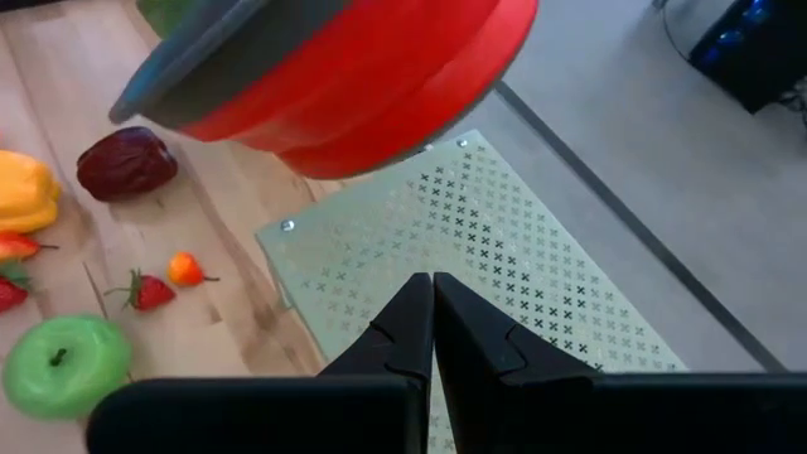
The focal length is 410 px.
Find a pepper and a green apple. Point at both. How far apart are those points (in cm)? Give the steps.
Pepper: at (29, 184), depth ~ 37.2 cm
Green apple: at (68, 360), depth ~ 30.0 cm
Difference in the image plane ~ 16.6 cm
Depth difference = 37.2 - 30.0 = 7.2 cm
Distance = sqrt(difference in the image plane**2 + depth difference**2) = sqrt(16.6**2 + 7.2**2) = 18.1 cm
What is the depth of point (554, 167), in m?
1.736
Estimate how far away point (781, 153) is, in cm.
201.6
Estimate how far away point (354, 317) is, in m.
0.278
